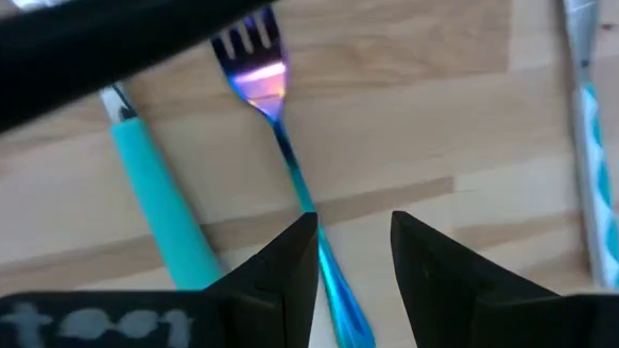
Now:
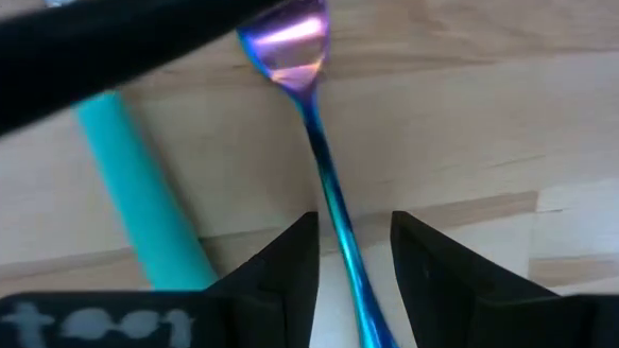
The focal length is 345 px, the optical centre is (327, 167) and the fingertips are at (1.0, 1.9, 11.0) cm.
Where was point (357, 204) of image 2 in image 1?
[318, 192]
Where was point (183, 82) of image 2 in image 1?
[186, 109]
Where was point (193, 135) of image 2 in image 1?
[194, 147]
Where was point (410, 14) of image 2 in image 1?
[345, 54]
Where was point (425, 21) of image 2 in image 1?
[357, 58]
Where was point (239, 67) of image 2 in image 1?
[225, 96]
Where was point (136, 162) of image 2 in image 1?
[154, 168]
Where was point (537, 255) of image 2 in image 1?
[458, 224]
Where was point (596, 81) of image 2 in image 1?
[485, 94]
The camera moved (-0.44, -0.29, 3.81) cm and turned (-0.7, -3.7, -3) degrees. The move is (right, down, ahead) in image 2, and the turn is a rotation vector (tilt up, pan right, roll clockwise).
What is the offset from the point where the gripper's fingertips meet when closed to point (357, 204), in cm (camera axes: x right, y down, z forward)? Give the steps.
Match in image 1: (318, 192)
Lens distortion: small
Without the rotation = (318, 192) rotated by (0.7, 3.7, 3) degrees = (339, 188)
Disparity in x = 339 - 357 = -18 px
Pixels from centre = 339 - 327 = 12 px
Depth = (focal length * move right - pixels from centre * move ahead) / disparity = (345 * (-0.44) - 12 * 3.81) / (-18) = (-151.8 - 45.72) / (-18) = -197.52 / (-18) = 11.0 cm
Right of the camera = (x - centre x) * depth / focal length = (357 - 327) * 11.0 / 345 = 1.0 cm
Down from the camera = (y - centre y) * depth / focal length = (204 - 167) * 11.0 / 345 = 1.2 cm
Offset = (right, down, depth) - fingertips = (1.0, 1.2, 11.0) - (1.0, 1.9, 11.0) = (0.0, -0.7, 0.0) cm
Between the fingers? yes
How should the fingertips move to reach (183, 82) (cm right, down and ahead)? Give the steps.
Match in image 1: (186, 109)
Lens distortion: small
Without the rotation = (186, 109) rotated by (0.7, 3.7, 3) degrees = (214, 99)
Disparity in x = 214 - 183 = 31 px
Pixels from centre = 214 - 327 = -113 px
Depth = (focal length * move right - pixels from centre * move ahead) / disparity = (345 * (-0.44) - (-113) * 3.81) / 31 = (-151.8 - (-430.53)) / 31 = 278.73 / 31 = 9.0 cm
Right of the camera = (x - centre x) * depth / focal length = (183 - 327) * 9.0 / 345 = -3.8 cm
Down from the camera = (y - centre y) * depth / focal length = (82 - 167) * 9.0 / 345 = -2.2 cm
Offset = (right, down, depth) - fingertips = (-3.8, -2.2, 9.0) - (1.0, 1.9, 11.0) = (-4.8, -4.1, -2.0) cm
Between the fingers? no
